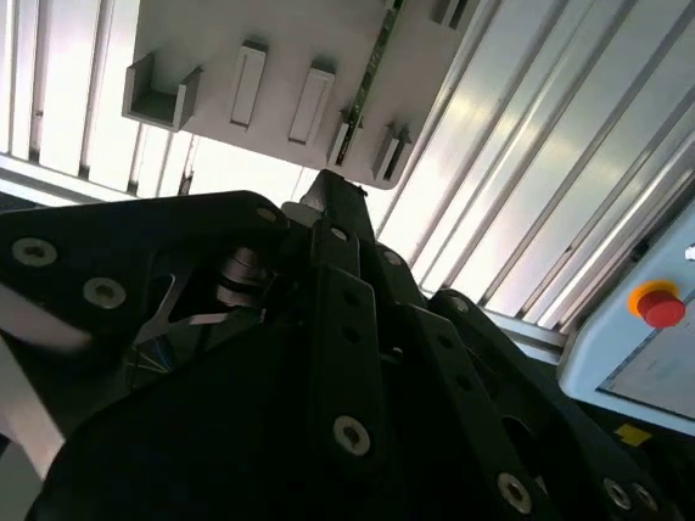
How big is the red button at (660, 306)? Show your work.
Real span: about 2.9 cm
Edges: (651, 292), (673, 325)
Span in pixels = sqrt((673 - 651)^2 + (325 - 292)^2) = 40 px
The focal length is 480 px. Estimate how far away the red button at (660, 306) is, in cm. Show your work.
Depth = focal length * real span / span in pixels = 480 * 2.9 / 40 = 34.8 cm
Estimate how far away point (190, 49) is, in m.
0.32
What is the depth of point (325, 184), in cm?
16.2
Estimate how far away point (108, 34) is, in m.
0.33
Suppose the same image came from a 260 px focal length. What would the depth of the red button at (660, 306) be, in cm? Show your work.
Depth = focal length * real span / span in pixels = 260 * 2.9 / 40 = 18.9 cm
